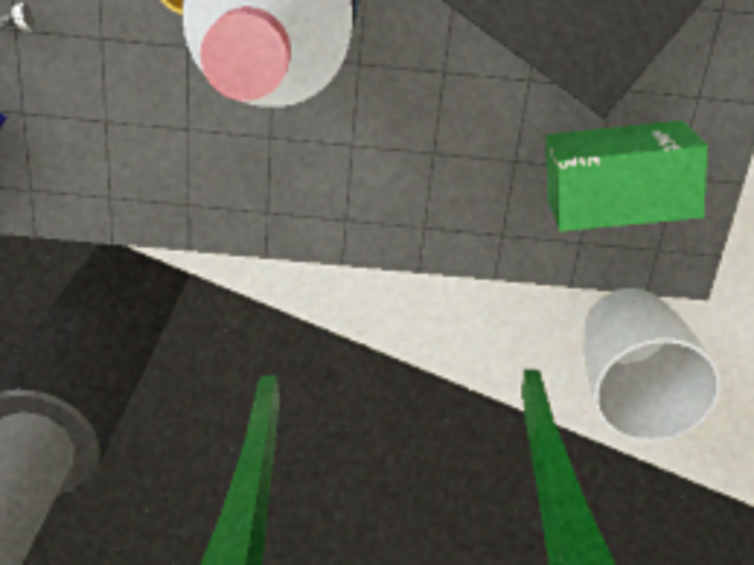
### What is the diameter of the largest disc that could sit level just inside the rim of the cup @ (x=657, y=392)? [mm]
approx. 65 mm

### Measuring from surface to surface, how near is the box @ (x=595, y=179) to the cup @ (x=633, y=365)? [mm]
approx. 57 mm

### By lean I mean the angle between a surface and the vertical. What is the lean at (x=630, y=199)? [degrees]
approx. 90 degrees

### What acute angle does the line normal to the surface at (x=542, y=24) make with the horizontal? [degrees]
approx. 90 degrees

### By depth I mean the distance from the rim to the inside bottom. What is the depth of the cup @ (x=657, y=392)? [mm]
approx. 69 mm

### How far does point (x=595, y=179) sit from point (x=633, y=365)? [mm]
approx. 154 mm

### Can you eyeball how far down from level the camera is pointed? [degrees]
approx. 62 degrees

